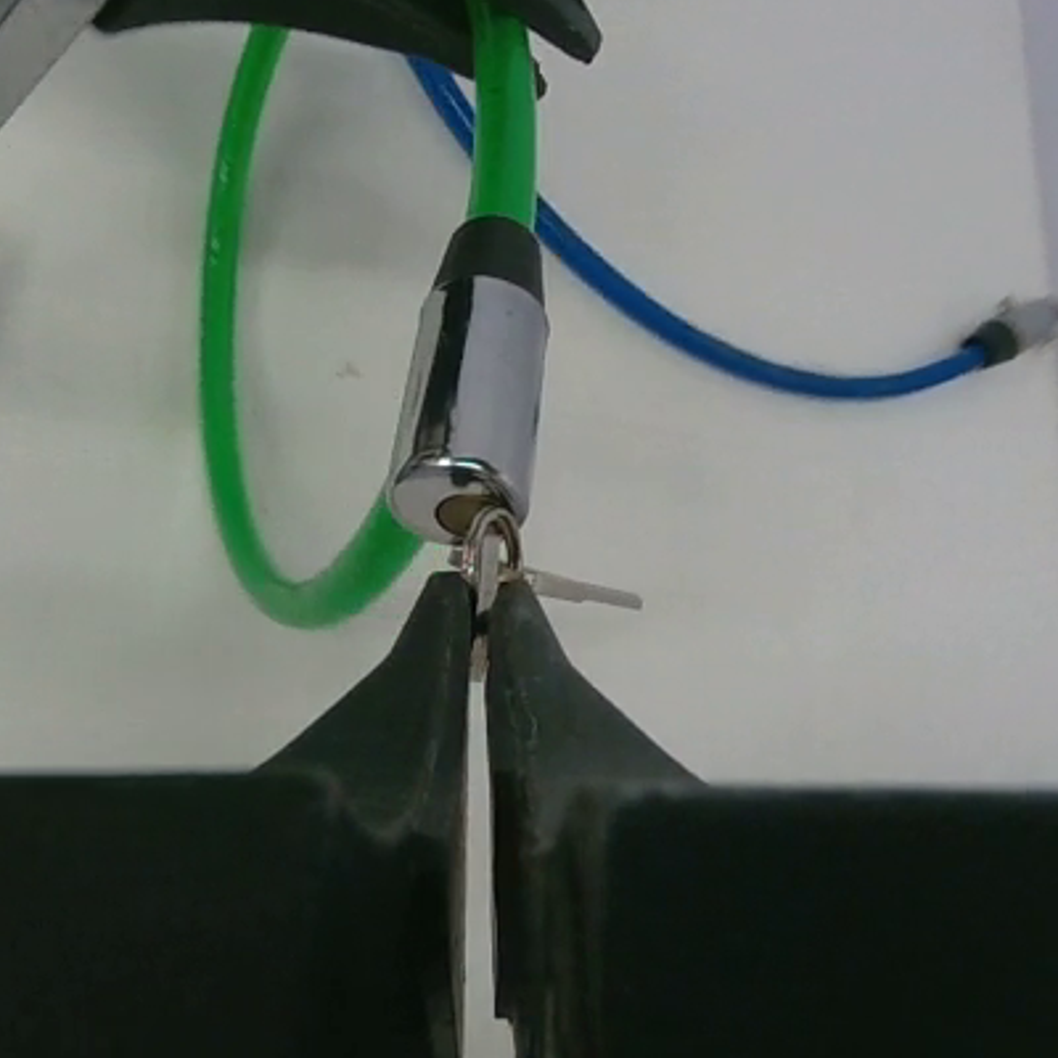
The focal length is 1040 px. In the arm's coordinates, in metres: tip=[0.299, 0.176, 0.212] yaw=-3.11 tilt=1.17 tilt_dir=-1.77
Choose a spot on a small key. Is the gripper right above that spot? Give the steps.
Small key: at (482, 554)
Spot straight below the gripper: (186, 676)
Offset right in the picture ~ -0.001 m
Offset up in the picture ~ 0.008 m
Picture right, in the arm's axes = (cos(yaw), sin(yaw)) = (cos(-3.11), sin(-3.11)) = (-1.000, -0.032)
Picture up, in the arm's axes = (-sin(yaw), cos(yaw)) = (0.032, -1.000)
Move = offset right * picture right + offset up * picture up = -0.001 * (-1.000, -0.032) + 0.008 * (0.032, -1.000) = (0.001, -0.008) m
New position = tip + move = (0.299, 0.176) + (0.001, -0.008) = (0.300, 0.168) m
Distance to move = sqrt(0.001**2 + (-0.008)**2) = 0.008 m
Lined up (within 0.02 m)? 0.008 < 0.02, so yes
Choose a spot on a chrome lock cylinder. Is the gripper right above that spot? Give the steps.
Chrome lock cylinder: at (477, 398)
Spot straight below the gripper: (186, 676)
Offset right in the picture ~ 0.000 m
Offset up in the picture ~ 0.032 m
Picture right, in the arm's axes = (cos(yaw), sin(yaw)) = (cos(-3.11), sin(-3.11)) = (-1.000, -0.032)
Picture up, in the arm's axes = (-sin(yaw), cos(yaw)) = (0.032, -1.000)
Move = offset right * picture right + offset up * picture up = 0.000 * (-1.000, -0.032) + 0.032 * (0.032, -1.000) = (0.001, -0.032) m
New position = tip + move = (0.299, 0.176) + (0.001, -0.032) = (0.300, 0.144) m
Distance to move = sqrt(0.001**2 + (-0.032)**2) = 0.032 m
Lined up (within 0.02 m)? 0.032 >= 0.02, so no
